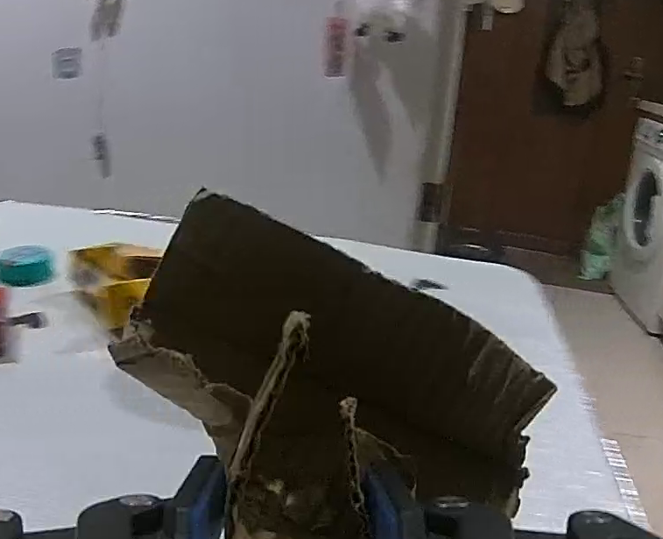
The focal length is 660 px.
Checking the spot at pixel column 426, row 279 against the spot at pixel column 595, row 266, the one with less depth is the spot at pixel column 426, row 279.
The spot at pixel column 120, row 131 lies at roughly 1.155m from the camera.
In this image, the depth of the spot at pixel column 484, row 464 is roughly 0.156m.
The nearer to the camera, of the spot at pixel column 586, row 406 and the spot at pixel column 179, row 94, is the spot at pixel column 586, row 406.
